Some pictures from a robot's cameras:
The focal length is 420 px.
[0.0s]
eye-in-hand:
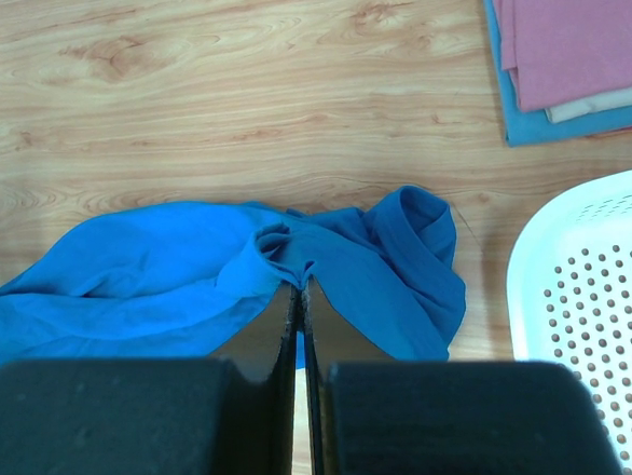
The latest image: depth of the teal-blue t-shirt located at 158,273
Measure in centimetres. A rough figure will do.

about 44 cm

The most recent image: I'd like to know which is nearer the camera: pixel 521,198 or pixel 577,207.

pixel 577,207

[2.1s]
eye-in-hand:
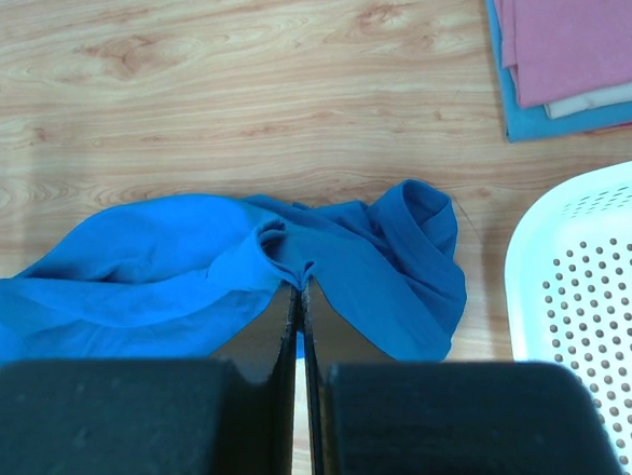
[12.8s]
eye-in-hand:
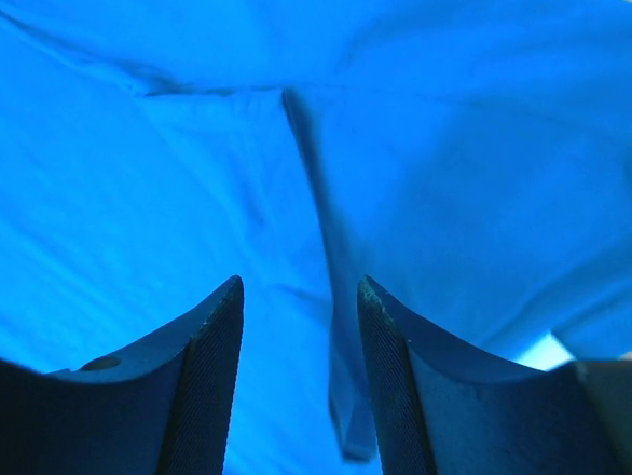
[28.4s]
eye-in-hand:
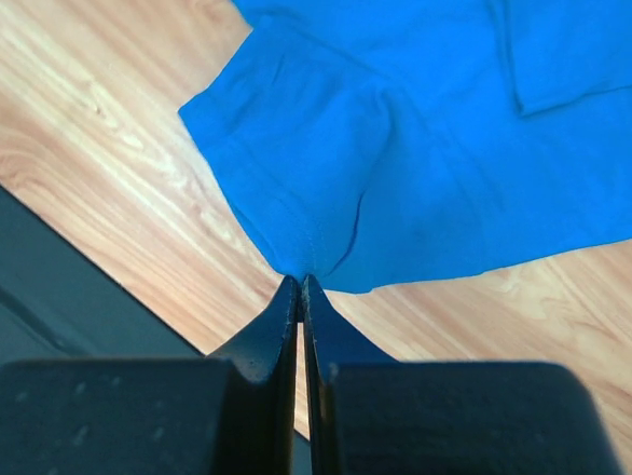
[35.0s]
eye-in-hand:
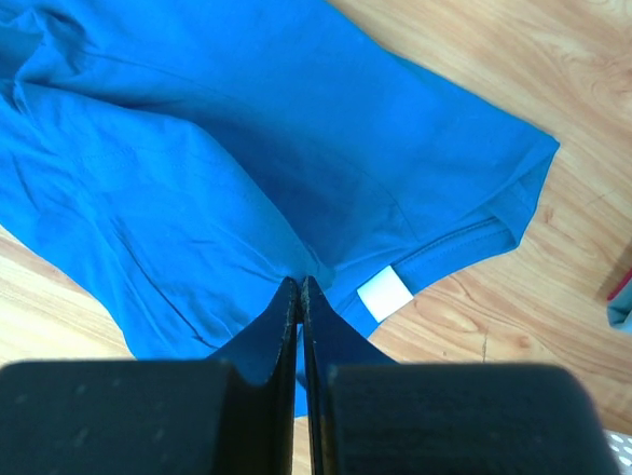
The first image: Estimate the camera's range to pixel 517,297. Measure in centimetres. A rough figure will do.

about 27 cm

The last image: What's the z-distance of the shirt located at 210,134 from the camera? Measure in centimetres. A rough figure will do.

about 22 cm

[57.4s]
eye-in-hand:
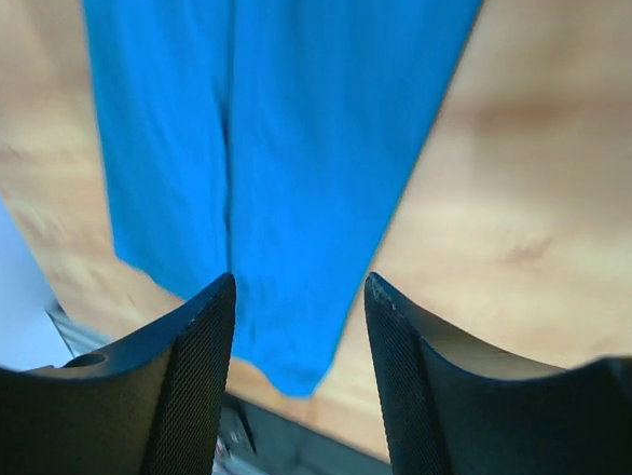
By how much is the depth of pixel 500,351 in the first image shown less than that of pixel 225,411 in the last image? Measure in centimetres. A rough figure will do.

8 cm

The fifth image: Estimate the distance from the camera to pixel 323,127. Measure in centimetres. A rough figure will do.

about 22 cm

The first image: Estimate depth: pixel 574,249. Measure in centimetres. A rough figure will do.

about 34 cm

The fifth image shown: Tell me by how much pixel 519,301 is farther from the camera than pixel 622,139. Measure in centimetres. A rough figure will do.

about 3 cm

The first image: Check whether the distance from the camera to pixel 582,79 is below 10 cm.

no

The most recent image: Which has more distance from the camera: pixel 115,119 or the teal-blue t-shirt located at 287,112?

pixel 115,119

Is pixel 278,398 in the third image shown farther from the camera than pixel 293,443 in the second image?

yes

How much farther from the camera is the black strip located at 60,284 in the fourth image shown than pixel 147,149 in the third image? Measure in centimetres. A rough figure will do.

8 cm

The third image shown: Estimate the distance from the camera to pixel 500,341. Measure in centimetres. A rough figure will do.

about 18 cm

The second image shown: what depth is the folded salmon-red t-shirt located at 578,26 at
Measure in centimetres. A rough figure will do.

about 30 cm

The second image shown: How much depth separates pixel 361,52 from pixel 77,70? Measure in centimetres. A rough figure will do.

about 11 cm

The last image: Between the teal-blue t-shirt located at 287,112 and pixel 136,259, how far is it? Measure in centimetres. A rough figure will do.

about 24 cm

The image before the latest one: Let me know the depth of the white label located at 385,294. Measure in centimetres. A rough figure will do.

about 25 cm

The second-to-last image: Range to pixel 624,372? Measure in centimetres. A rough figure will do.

about 27 cm

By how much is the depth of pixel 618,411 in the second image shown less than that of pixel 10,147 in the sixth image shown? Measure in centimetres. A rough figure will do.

10 cm

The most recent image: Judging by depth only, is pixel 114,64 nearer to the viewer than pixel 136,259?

yes

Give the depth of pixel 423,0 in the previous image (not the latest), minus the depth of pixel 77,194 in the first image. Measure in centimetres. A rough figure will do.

-30 cm

